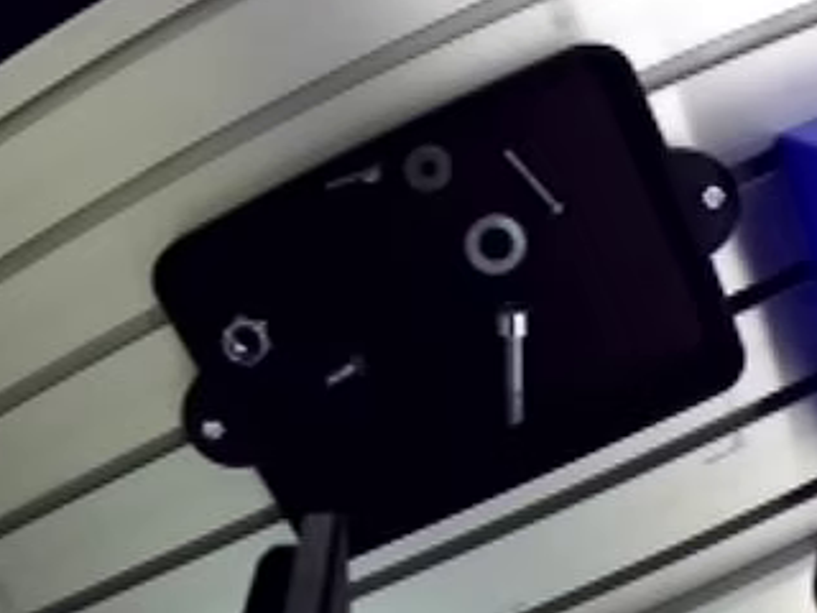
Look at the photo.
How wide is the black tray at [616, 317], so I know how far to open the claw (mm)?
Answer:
150 mm.
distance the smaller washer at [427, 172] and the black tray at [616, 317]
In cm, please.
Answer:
9.6 cm.
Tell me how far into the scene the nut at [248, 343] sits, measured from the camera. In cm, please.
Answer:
38.4 cm.
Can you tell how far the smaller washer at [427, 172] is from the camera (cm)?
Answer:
36.4 cm.
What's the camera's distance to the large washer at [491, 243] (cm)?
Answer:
37.6 cm.
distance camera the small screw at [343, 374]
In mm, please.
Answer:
389 mm.
